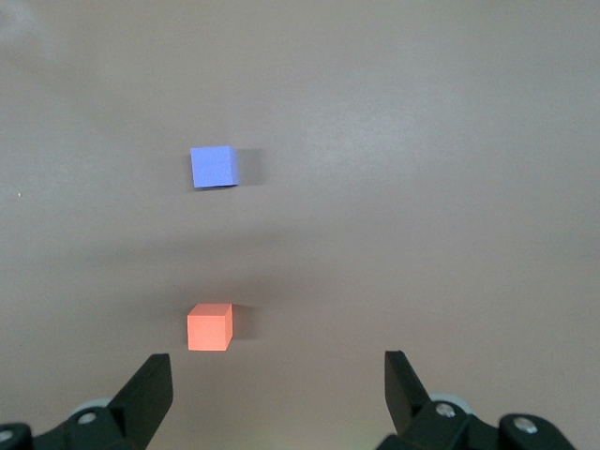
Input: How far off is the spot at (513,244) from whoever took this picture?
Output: about 626 mm
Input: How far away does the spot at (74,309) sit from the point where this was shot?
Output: about 652 mm
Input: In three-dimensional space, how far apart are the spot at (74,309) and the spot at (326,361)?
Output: about 467 mm
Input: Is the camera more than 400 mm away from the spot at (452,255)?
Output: yes
